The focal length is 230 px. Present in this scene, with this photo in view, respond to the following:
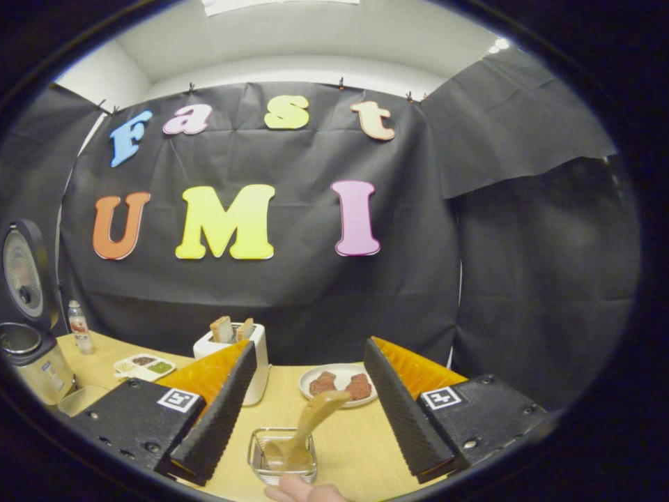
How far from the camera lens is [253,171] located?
780mm

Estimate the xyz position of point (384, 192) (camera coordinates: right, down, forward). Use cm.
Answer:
(20.2, -26.0, 85.2)

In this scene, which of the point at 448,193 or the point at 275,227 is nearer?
the point at 275,227

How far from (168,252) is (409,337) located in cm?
100.4

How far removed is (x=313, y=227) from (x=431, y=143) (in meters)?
0.776

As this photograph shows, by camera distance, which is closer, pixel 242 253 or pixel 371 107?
pixel 242 253

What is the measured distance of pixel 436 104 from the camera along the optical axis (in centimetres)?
85.0

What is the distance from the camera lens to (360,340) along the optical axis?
2.598 feet

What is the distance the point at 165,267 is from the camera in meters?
0.632

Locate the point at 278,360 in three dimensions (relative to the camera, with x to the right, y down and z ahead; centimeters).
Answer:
(-19.1, 44.7, 70.5)

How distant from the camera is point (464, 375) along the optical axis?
676 millimetres

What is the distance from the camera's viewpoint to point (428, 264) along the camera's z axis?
0.858 m

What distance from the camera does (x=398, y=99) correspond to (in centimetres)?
99.0

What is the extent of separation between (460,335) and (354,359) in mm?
458

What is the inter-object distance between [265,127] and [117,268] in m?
0.914

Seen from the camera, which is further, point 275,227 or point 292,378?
point 275,227

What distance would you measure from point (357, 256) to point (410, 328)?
0.405 m

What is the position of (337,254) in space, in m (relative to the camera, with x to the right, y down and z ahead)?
(0.012, 0.013, 0.795)

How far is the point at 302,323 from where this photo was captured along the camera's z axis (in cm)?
74.7

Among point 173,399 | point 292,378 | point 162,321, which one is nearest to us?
point 173,399

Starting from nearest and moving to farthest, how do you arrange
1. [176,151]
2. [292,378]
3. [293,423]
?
[293,423], [292,378], [176,151]

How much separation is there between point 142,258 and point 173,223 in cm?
19.8

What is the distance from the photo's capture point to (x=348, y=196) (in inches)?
32.70
